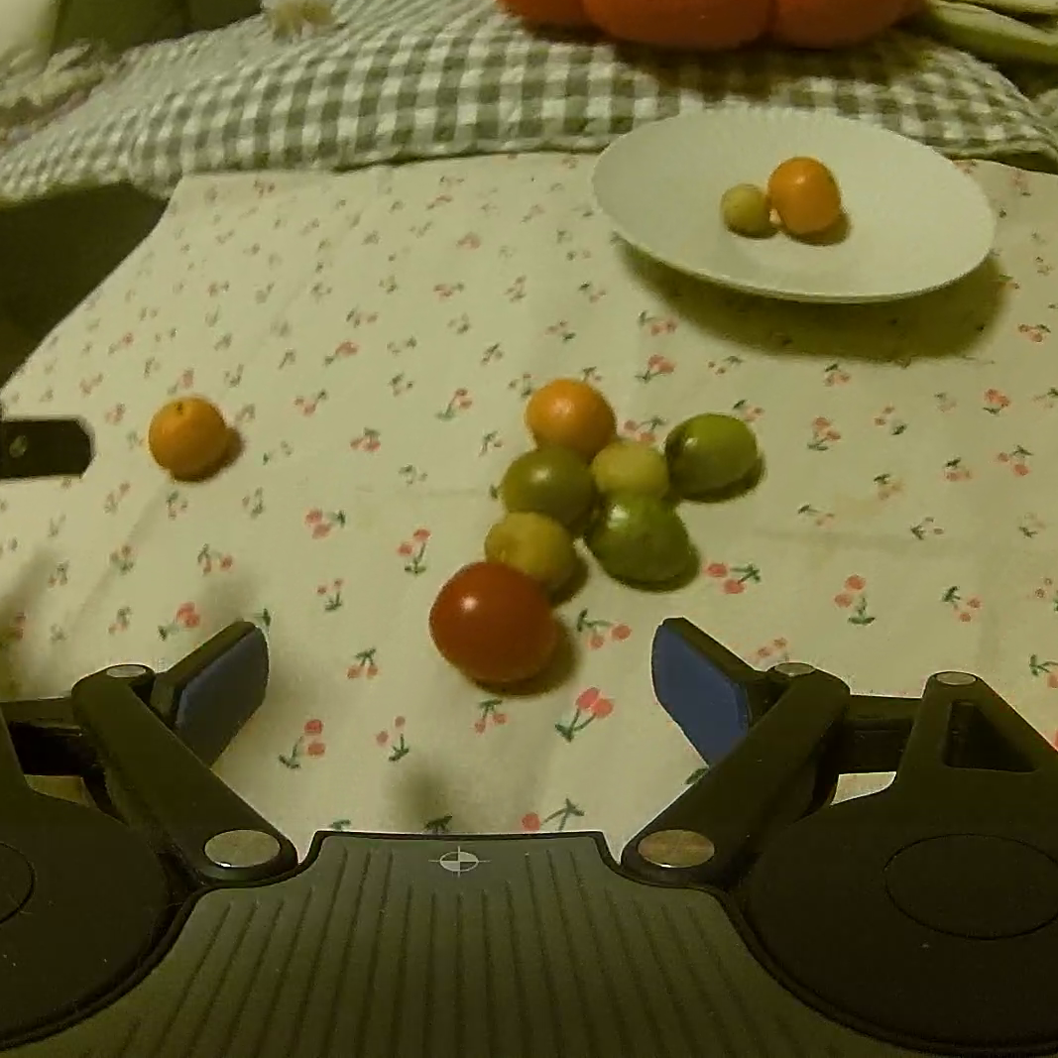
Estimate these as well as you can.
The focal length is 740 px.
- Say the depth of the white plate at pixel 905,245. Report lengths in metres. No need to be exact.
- 0.31 m
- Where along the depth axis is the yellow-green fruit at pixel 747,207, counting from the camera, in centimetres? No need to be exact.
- 35 cm
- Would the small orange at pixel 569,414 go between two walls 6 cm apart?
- yes
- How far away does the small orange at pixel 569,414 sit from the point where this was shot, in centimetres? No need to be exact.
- 25 cm
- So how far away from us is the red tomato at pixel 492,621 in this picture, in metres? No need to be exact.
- 0.20 m
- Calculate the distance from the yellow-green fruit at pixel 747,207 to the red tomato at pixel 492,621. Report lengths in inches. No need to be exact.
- 10 in
